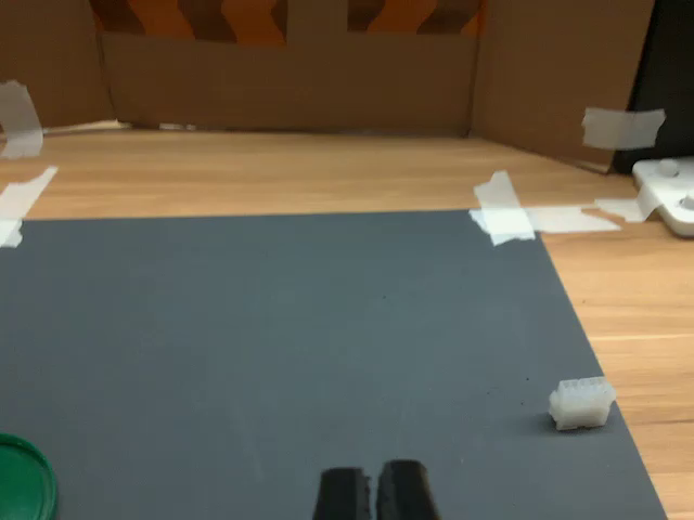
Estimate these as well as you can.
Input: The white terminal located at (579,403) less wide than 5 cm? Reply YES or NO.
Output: YES
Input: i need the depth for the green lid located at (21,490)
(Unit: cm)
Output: 29.8
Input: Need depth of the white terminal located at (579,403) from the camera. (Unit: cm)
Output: 31.7
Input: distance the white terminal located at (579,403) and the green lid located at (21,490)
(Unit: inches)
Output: 10.3
